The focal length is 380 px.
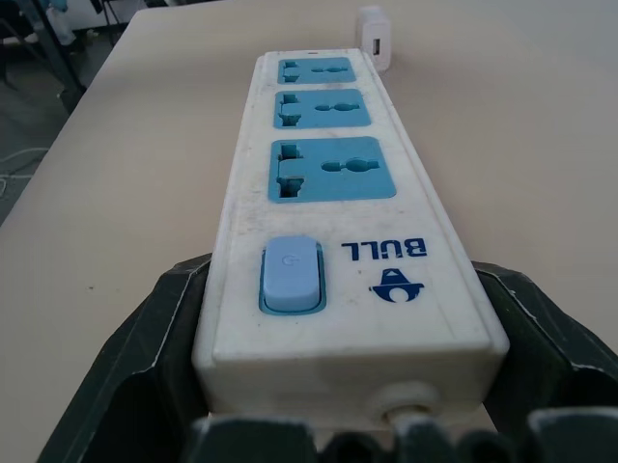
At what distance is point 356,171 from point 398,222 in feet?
0.103

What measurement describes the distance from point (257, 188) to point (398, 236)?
0.129 ft

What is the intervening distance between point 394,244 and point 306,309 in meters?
0.025

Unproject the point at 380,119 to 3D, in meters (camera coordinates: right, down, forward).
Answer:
(0.026, -0.039, 0.131)

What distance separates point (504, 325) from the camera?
0.069 m

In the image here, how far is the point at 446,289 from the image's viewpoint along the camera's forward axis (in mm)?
71

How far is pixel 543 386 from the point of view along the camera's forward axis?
0.197ft

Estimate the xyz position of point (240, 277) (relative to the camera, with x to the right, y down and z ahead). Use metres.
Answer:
(-0.013, 0.009, 0.076)

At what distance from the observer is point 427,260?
77 mm

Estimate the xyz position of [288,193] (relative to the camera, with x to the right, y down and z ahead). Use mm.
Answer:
(-4, -10, 104)

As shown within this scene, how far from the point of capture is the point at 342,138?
120mm

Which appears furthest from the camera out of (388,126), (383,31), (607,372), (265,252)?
(383,31)

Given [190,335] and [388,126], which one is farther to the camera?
[388,126]

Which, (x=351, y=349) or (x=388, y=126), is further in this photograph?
(x=388, y=126)

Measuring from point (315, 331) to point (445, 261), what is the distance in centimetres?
3.0

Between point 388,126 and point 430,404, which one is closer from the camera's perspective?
point 430,404

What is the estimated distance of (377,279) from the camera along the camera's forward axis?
0.243 feet

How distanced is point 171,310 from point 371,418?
0.142 feet

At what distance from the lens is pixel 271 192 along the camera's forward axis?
98mm

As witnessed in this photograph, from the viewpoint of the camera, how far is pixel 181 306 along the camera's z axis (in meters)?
0.068

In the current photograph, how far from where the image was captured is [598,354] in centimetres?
5.8

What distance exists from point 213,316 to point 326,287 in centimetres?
2.2

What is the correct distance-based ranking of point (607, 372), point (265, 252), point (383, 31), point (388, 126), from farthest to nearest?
point (383, 31), point (388, 126), point (265, 252), point (607, 372)
